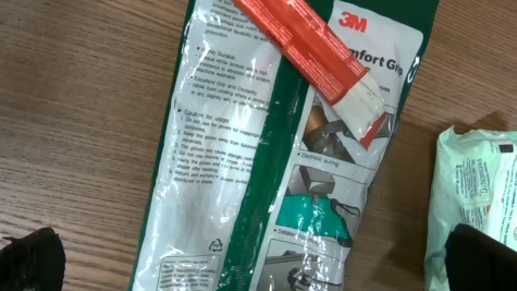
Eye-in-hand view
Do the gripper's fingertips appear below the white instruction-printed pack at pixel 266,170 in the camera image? Yes
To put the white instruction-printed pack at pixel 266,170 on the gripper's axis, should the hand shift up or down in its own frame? Down
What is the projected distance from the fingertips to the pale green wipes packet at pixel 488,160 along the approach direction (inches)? 4.1 in
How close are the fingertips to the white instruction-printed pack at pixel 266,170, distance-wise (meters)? 0.105 m
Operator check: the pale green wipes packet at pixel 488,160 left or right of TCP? Right
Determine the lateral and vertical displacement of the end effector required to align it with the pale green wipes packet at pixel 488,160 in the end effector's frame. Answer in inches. 5.2 in right, then 1.5 in down
